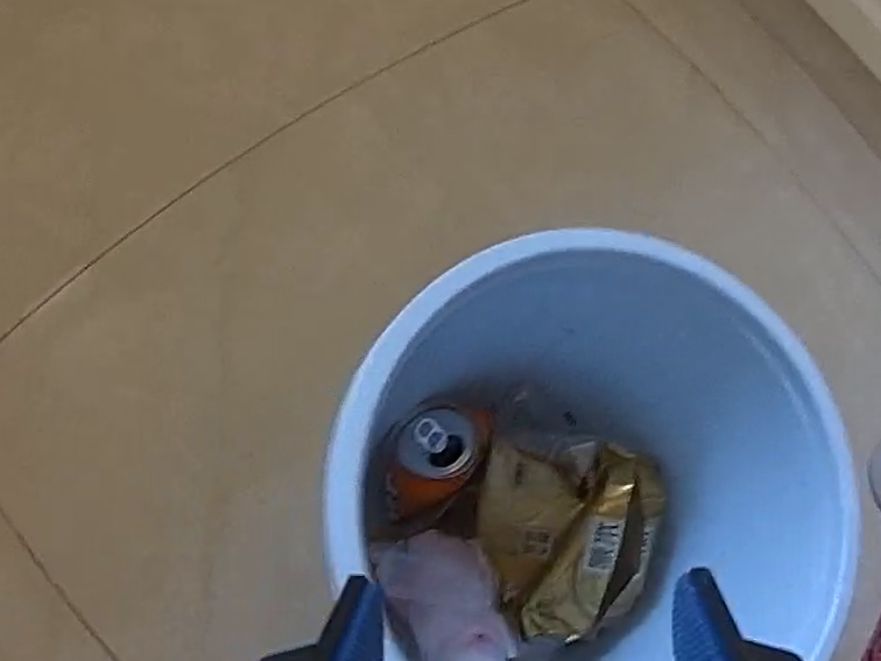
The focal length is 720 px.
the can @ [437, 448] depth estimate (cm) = 41.7
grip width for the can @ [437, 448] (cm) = 5.1
